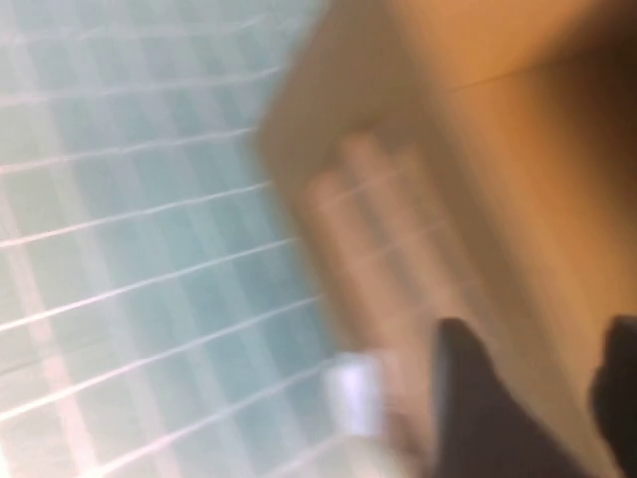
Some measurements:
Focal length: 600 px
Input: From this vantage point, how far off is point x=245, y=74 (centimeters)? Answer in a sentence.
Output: Point x=245, y=74 lies at roughly 51.3cm from the camera.
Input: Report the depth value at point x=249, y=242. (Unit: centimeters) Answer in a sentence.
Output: Point x=249, y=242 has a depth from the camera of 44.2cm.
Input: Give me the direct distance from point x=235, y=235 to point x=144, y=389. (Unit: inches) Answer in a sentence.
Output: The Euclidean distance from point x=235, y=235 to point x=144, y=389 measures 5.1in.
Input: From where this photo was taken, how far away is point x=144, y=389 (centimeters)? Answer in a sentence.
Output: The range from the camera to point x=144, y=389 is 36.4cm.
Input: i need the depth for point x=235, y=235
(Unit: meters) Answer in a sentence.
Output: The distance between the lens and point x=235, y=235 is 0.440m.
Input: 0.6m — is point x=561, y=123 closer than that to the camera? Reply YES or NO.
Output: YES
